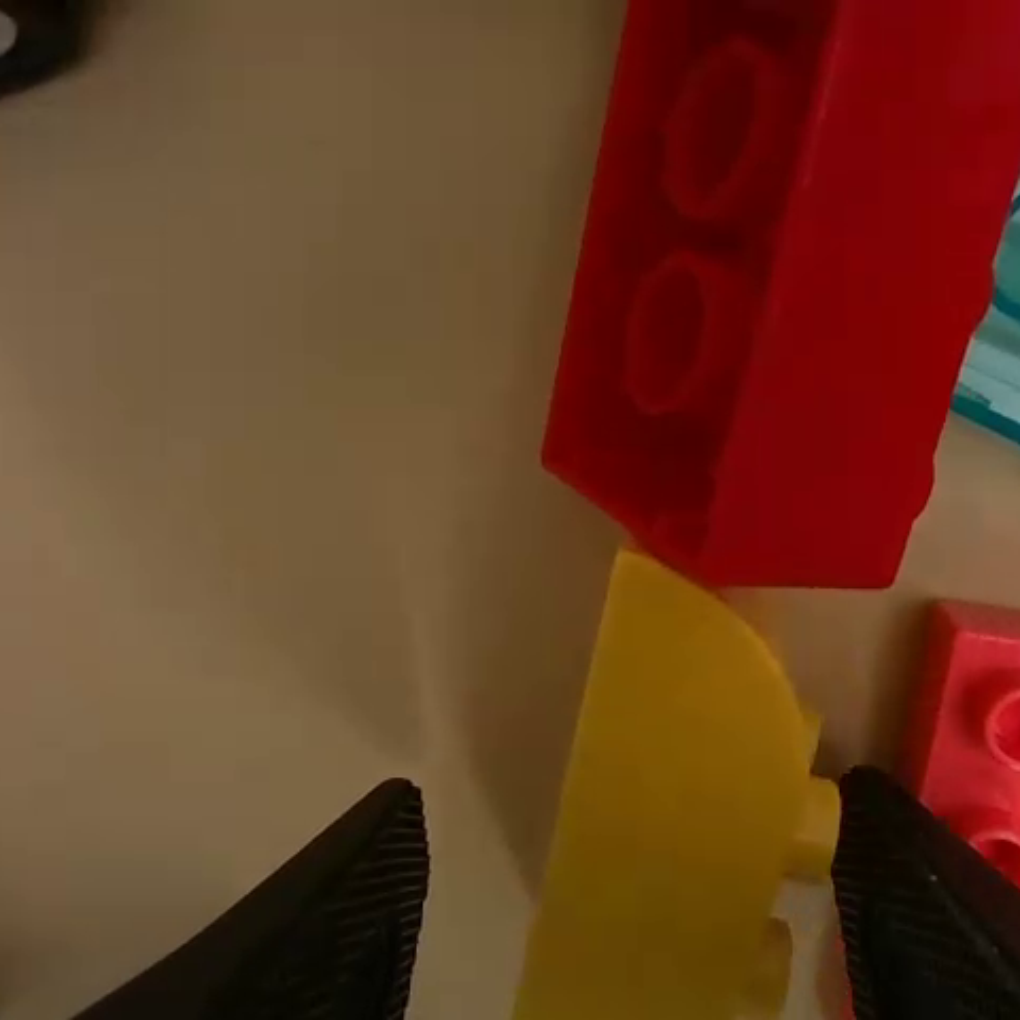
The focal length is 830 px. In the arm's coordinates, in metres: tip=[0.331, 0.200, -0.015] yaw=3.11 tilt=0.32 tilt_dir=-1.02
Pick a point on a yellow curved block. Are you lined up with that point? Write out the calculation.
Yellow curved block: at (691, 749)
Spot straight below the gripper: (632, 819)
Gap right in the image ~ 0.008 m
Gap up in the image ~ 0.016 m
Image right, in the arm's axes = (cos(yaw), sin(yaw)) = (cos(3.11), sin(3.11)) = (-1.000, 0.032)
Image up, in the arm's axes = (-sin(yaw), cos(yaw)) = (-0.032, -1.000)
Move = gap right * image right + gap up * image up = 0.008 * (-1.000, 0.032) + 0.016 * (-0.032, -1.000) = (-0.009, -0.016) m
New position = tip + move = (0.331, 0.200) + (-0.009, -0.016) = (0.322, 0.184) m
Length of the move = sqrt((-0.009)**2 + (-0.016)**2) = 0.018 m
Lined up (within 0.02 m)? 0.018 < 0.02, so yes
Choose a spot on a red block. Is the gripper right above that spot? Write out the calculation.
Red block: at (806, 175)
Spot straight below the gripper: (632, 819)
Gap right in the image ~ 0.017 m
Gap up in the image ~ 0.064 m
Image right, in the arm's axes = (cos(yaw), sin(yaw)) = (cos(3.11), sin(3.11)) = (-1.000, 0.032)
Image up, in the arm's axes = (-sin(yaw), cos(yaw)) = (-0.032, -1.000)
Move = gap right * image right + gap up * image up = 0.017 * (-1.000, 0.032) + 0.064 * (-0.032, -1.000) = (-0.019, -0.063) m
New position = tip + move = (0.331, 0.200) + (-0.019, -0.063) = (0.312, 0.137) m
Length of the move = sqrt((-0.019)**2 + (-0.063)**2) = 0.066 m
Lined up (within 0.02 m)? 0.066 >= 0.02, so no
